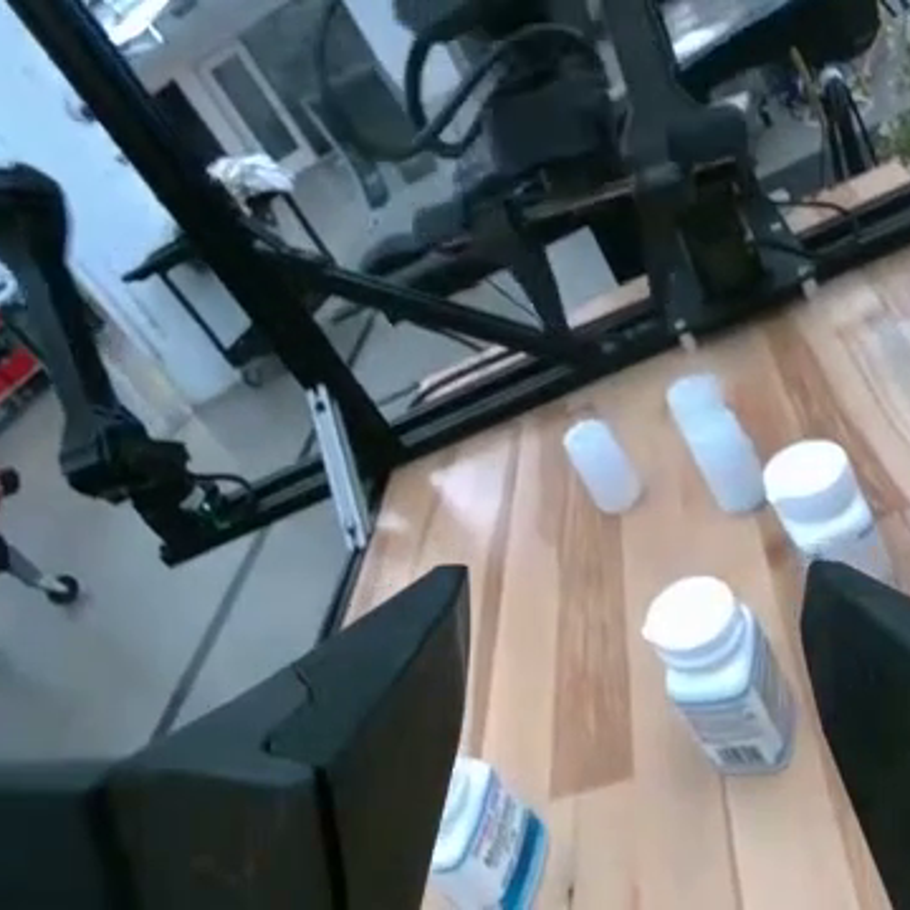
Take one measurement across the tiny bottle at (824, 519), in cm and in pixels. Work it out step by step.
Physical span ≈ 3.8 cm
Endpoints: (789, 536), (865, 501)
Apparent span = √((865 - 789)² + (536 - 501)²) = 84 px
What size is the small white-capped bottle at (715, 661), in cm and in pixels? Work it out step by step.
Physical span ≈ 9.3 cm
Endpoints: (682, 579), (760, 771)
Apparent span = √((760 - 682)² + (771 - 579)²) = 207 px
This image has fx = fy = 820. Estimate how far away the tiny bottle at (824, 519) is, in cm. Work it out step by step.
Depth = focal length · physical span / apparent span = 820 · 3.8 / 84 = 37.1 cm
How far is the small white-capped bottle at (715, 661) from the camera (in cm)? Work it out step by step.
Depth = focal length · physical span / apparent span = 820 · 9.3 / 207 = 36.8 cm
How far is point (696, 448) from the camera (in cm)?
51.2
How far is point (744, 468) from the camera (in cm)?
50.8
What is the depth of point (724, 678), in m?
0.34
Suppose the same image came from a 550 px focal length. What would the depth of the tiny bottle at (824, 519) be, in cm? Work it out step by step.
Depth = focal length · physical span / apparent span = 550 · 3.8 / 84 = 24.9 cm
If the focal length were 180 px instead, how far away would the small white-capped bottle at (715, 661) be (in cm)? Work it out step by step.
Depth = focal length · physical span / apparent span = 180 · 9.3 / 207 = 8.1 cm
